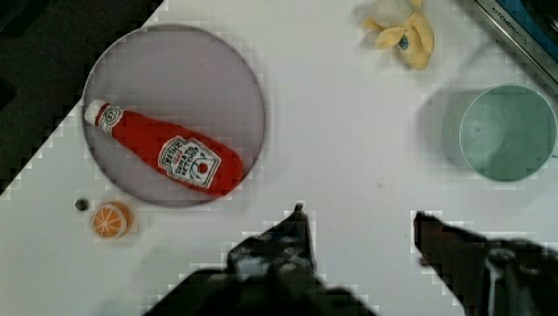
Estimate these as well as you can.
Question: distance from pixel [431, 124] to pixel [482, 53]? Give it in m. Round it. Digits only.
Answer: 0.13

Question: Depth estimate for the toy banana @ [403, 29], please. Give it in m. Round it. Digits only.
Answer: 0.55

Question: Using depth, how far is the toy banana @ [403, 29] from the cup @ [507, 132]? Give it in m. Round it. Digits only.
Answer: 0.20

